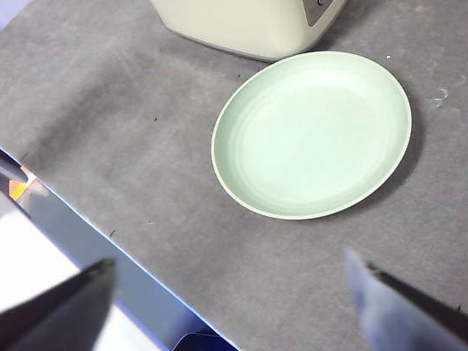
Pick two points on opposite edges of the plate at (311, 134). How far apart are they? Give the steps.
Actual span ≈ 19.5 cm
Opposite edges: (219, 181), (403, 89)
Span in pixels = sqrt((403 - 219)^2 + (181 - 89)^2) = 206 px
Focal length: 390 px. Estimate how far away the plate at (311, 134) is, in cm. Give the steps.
Distance = focal length * actual span / span in pixels = 390 * 19.5 / 206 = 36.9 cm
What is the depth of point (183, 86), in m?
0.51
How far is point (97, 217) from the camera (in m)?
0.46
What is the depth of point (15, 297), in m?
0.45
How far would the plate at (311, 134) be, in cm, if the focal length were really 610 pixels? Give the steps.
Distance = focal length * actual span / span in pixels = 610 * 19.5 / 206 = 57.7 cm
